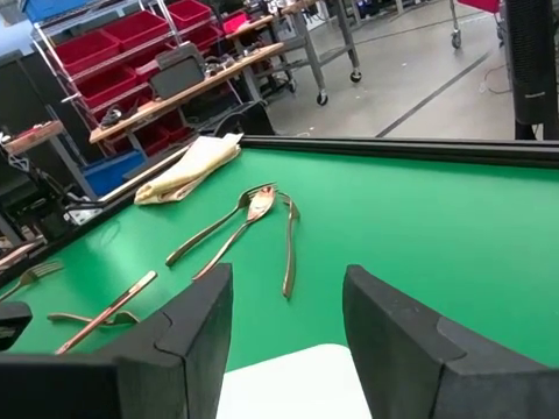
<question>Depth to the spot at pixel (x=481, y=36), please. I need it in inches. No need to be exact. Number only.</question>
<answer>155</answer>
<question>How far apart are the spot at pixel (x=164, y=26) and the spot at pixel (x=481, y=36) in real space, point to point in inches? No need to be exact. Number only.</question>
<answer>123</answer>
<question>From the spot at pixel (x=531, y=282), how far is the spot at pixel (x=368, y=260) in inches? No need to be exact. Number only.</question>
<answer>5</answer>
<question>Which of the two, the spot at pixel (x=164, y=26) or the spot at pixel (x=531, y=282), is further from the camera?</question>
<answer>spot at pixel (x=164, y=26)</answer>
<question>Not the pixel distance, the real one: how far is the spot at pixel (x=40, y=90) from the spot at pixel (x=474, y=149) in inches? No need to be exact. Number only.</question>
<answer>156</answer>
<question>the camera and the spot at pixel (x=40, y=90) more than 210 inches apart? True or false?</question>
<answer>false</answer>
